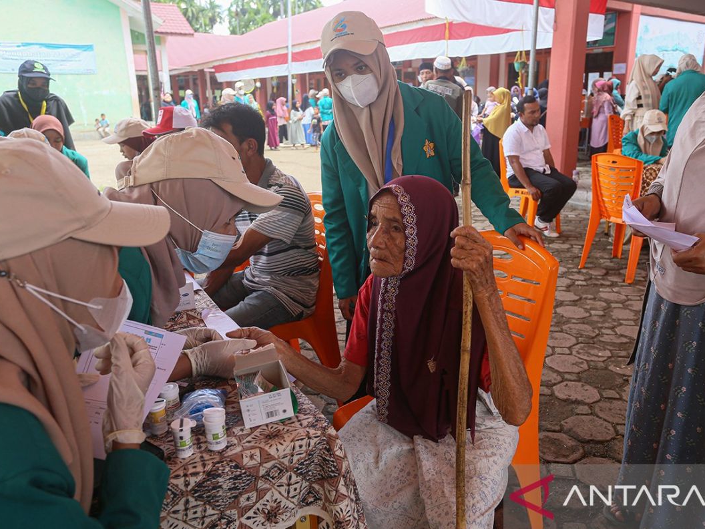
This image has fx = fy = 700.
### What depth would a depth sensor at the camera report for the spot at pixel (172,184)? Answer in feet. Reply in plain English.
The camera is 4.2 ft from the spot at pixel (172,184).

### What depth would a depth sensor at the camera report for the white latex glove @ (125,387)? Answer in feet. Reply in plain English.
The camera is 3.1 ft from the white latex glove @ (125,387).

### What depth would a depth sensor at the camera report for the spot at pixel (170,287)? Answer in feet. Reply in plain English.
The camera is 4.2 ft from the spot at pixel (170,287).

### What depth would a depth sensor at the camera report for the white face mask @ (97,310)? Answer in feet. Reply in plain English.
The camera is 2.9 ft from the white face mask @ (97,310).

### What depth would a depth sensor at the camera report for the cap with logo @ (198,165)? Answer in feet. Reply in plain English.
The camera is 4.3 ft from the cap with logo @ (198,165).

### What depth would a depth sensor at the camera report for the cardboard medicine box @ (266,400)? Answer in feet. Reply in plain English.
The camera is 3.5 ft from the cardboard medicine box @ (266,400).

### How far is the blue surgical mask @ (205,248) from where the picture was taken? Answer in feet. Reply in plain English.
Around 4.4 ft.

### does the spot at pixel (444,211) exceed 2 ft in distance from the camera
Yes.

